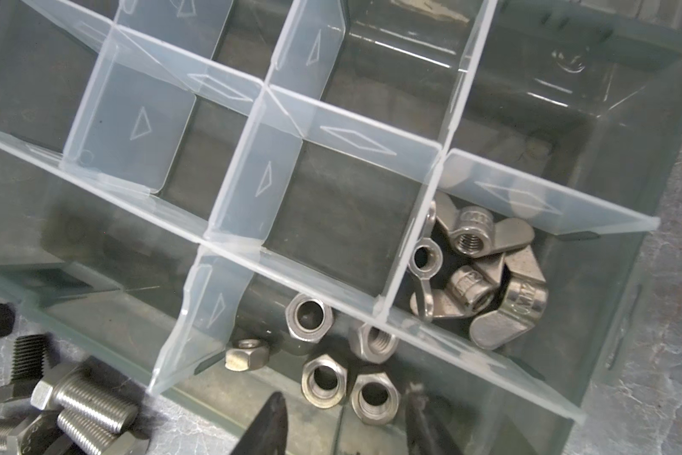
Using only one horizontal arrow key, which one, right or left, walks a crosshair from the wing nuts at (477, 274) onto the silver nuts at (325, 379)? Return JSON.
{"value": "left"}
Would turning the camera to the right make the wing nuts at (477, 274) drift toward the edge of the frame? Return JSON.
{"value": "no"}
